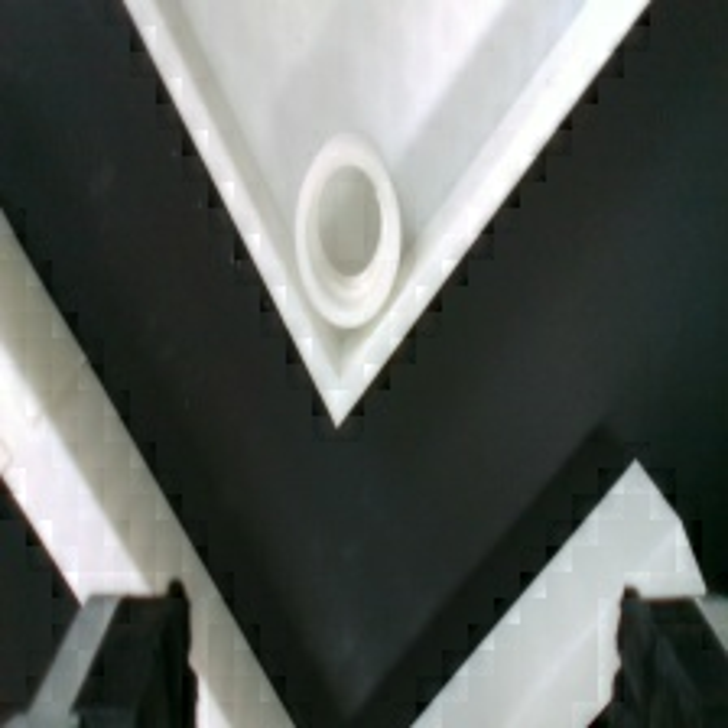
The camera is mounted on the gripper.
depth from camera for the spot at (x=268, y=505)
About 20.5 cm
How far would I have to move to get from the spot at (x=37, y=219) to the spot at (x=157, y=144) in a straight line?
About 4.6 cm
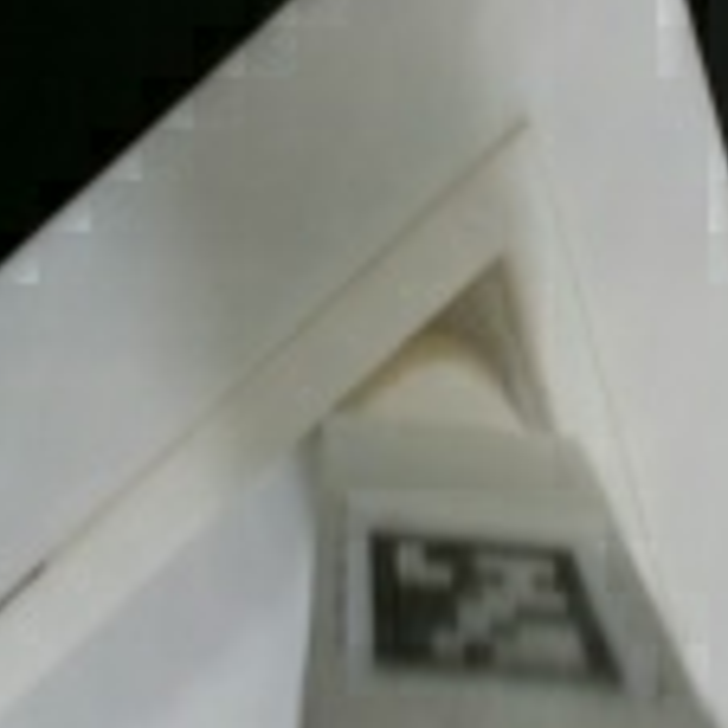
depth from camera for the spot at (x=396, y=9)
About 12.9 cm
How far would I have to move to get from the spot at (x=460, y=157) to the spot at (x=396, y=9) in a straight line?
About 1.3 cm
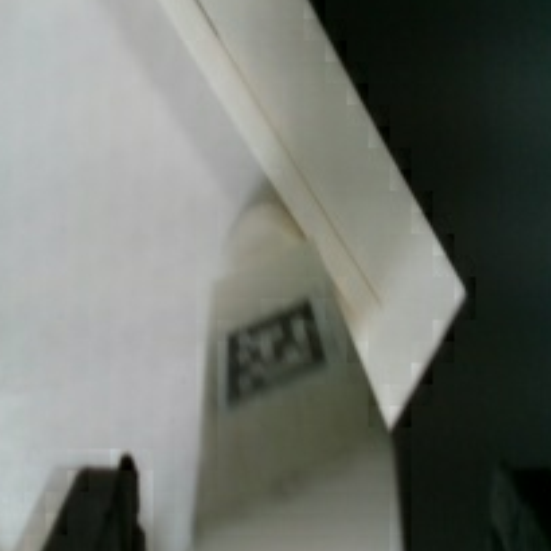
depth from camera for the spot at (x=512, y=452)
About 18.6 cm
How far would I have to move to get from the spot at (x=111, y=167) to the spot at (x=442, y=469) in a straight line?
About 14.9 cm
